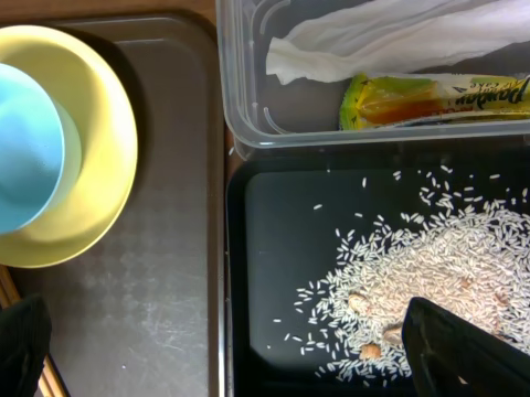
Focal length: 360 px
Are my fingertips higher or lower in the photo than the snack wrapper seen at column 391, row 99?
lower
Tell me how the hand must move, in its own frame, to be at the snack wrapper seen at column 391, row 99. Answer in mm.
112 right / 31 up / 173 forward
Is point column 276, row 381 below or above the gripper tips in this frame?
below
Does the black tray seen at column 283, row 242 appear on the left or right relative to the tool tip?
right
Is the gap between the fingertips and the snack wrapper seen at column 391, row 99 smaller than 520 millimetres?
yes
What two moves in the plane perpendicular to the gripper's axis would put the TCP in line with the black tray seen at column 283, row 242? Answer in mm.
45 right / 73 down
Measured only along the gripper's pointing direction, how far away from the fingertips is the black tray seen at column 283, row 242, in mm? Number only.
163
